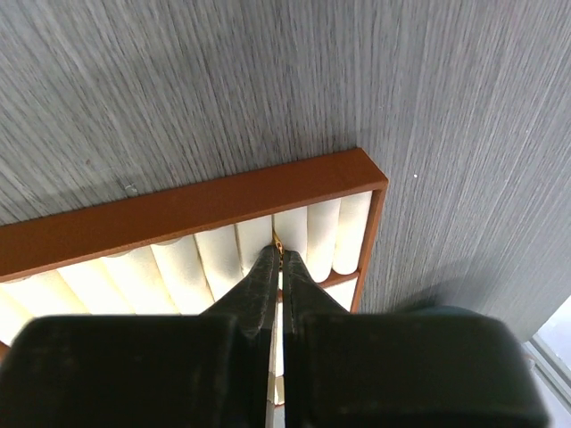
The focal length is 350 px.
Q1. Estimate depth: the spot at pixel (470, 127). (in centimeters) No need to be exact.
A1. approx. 16 centimeters

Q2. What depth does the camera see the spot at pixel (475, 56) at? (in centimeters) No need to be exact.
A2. approx. 14 centimeters

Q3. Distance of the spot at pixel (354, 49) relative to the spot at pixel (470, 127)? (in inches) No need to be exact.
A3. approx. 3 inches

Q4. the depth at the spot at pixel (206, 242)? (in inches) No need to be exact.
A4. approx. 5 inches

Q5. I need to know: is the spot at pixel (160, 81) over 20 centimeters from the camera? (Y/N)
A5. N

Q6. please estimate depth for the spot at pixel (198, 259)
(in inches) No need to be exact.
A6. approx. 5 inches

